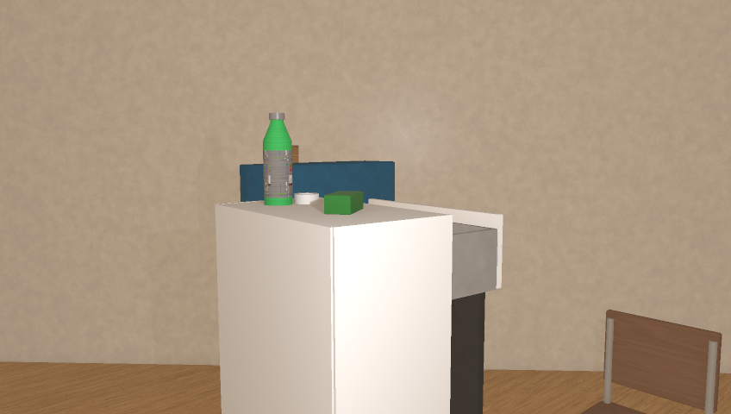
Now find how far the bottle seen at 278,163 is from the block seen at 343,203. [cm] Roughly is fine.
20 centimetres
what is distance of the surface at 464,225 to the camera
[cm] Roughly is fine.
113 centimetres
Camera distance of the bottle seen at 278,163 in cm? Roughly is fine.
112 centimetres
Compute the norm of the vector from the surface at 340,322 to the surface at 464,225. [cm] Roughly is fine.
38 centimetres
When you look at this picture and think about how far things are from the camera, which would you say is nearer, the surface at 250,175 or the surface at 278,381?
the surface at 278,381
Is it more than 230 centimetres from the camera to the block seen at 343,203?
no
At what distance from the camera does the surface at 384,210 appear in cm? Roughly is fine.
104 centimetres
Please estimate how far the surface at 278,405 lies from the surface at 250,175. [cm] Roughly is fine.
149 centimetres
